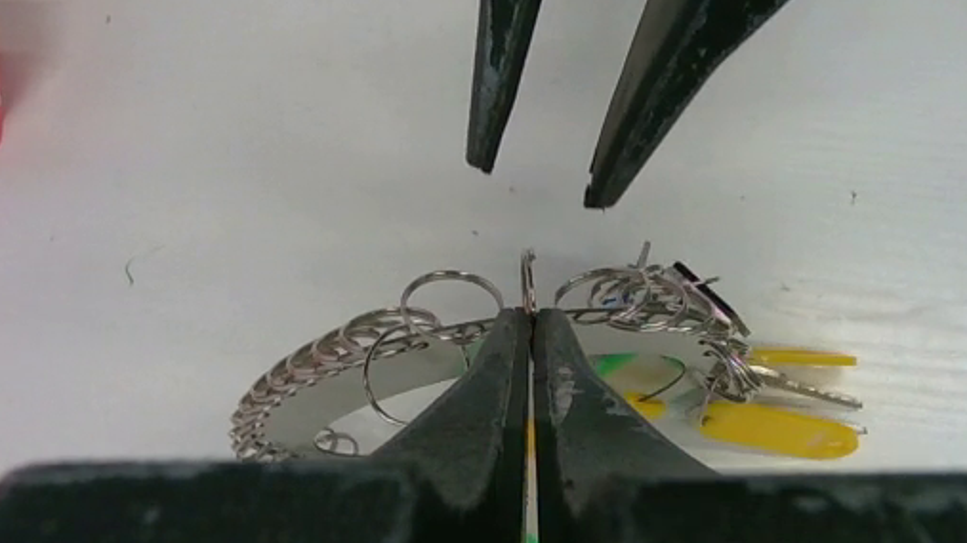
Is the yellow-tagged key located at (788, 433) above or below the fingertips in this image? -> below
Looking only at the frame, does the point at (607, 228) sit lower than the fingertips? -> no
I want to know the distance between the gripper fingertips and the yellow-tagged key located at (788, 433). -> 4 inches
